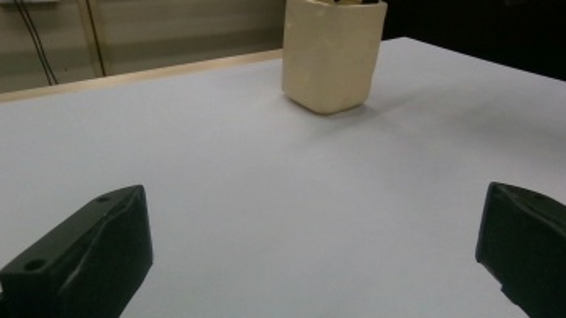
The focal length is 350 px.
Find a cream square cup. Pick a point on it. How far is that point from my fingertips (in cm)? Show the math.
Where the fingertips would meet: at (311, 195), depth ≈ 11.2 cm
Cream square cup: at (333, 31), depth ≈ 32.0 cm
Forward = object depth − fingertip depth = 32.0 − 11.2 = 20.8 cm
Right of the fingertips ≈ 4.0 cm
Down from the fingertips ≈ -13.8 cm
Distance = √(forward² + right² + down²) = √(20.8² + 4.0² + (-13.8)²) = 25.3 cm
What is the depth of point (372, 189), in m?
0.274
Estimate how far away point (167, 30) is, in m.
1.484
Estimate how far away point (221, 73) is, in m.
0.462
